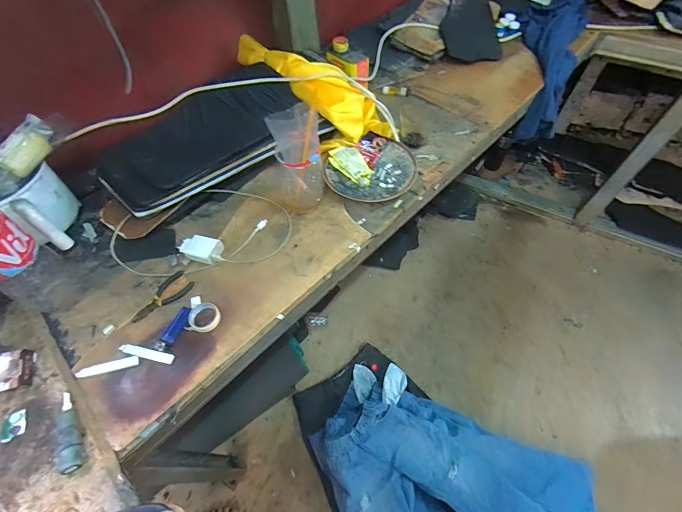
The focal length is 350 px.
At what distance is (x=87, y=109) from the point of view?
0.917m

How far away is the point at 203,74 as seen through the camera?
3.154 feet

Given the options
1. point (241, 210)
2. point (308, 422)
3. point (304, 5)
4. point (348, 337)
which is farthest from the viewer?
point (348, 337)

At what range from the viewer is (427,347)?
4.550 ft

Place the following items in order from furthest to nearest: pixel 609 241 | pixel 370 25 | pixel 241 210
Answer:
pixel 609 241 > pixel 370 25 > pixel 241 210

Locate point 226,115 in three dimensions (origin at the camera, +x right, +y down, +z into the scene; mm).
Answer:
(-244, -298, 739)

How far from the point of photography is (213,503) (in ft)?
3.584

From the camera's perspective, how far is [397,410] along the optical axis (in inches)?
45.57

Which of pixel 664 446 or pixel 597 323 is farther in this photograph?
pixel 597 323

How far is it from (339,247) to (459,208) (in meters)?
1.162

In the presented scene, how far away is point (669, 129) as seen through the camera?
120.0cm

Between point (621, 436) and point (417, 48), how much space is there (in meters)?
1.445

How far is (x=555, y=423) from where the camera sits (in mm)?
1209

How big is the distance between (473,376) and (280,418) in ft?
2.408

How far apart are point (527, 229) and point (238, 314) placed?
1488 mm

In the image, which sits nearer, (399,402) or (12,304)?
(12,304)

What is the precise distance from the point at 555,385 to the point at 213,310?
50.14 inches

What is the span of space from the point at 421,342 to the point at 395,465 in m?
0.461

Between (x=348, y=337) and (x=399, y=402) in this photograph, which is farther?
(x=348, y=337)

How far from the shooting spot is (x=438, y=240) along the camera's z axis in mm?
1606

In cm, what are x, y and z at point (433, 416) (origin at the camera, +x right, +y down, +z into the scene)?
(31.0, 54.2, 117.9)

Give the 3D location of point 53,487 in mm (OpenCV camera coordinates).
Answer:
(-379, 304, 452)

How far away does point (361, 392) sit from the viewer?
1.231 metres
